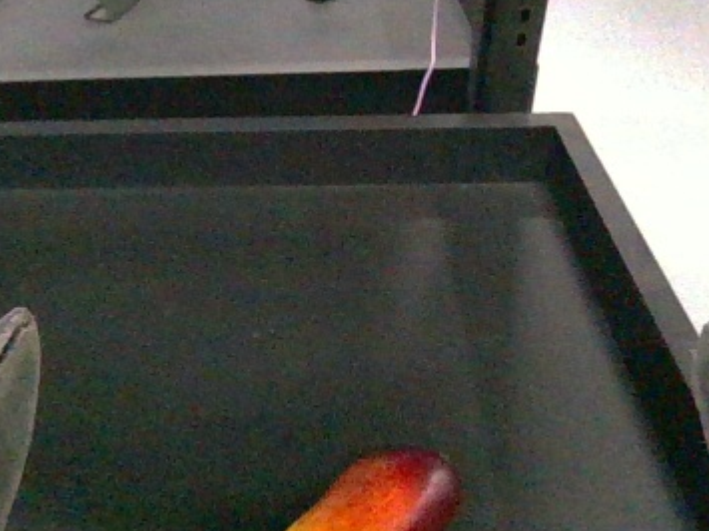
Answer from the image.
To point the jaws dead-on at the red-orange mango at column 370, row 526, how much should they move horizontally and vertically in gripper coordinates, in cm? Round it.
3 cm right / 35 cm down
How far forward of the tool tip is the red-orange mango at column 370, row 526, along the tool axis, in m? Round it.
approximately 0.22 m
